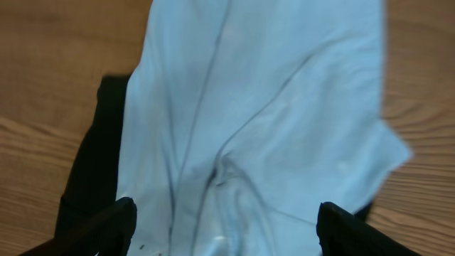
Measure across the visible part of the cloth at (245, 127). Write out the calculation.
Real size ≈ 26.3 cm
Endpoints: (123, 127), (388, 127)
Size in the image = 388 - 123 = 265 px
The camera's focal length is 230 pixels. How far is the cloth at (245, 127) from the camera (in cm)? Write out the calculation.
Depth = focal length * real size / size in the image = 230 * 26.3 / 265 = 22.8 cm
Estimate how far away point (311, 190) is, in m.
0.229
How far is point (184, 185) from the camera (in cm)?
21.7
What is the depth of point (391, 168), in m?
0.238
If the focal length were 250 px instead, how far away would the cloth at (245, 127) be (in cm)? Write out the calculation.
Depth = focal length * real size / size in the image = 250 * 26.3 / 265 = 24.8 cm
